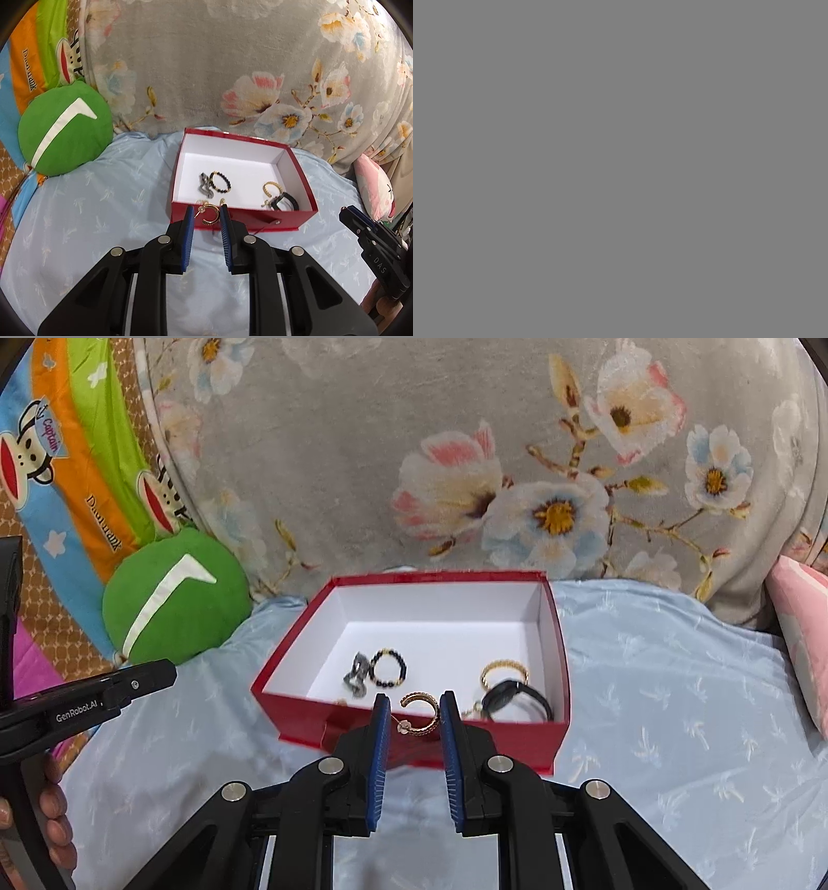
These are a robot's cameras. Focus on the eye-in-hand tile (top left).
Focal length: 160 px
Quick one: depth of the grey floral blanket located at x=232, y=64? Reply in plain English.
The grey floral blanket located at x=232, y=64 sits about 359mm away.
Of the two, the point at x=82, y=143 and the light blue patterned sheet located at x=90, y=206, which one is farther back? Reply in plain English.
The point at x=82, y=143 is deeper.
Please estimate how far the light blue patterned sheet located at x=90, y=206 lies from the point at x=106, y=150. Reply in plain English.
It's about 227mm.
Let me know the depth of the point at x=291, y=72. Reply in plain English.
Approximately 358mm.
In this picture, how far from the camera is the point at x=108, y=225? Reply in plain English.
About 275mm.
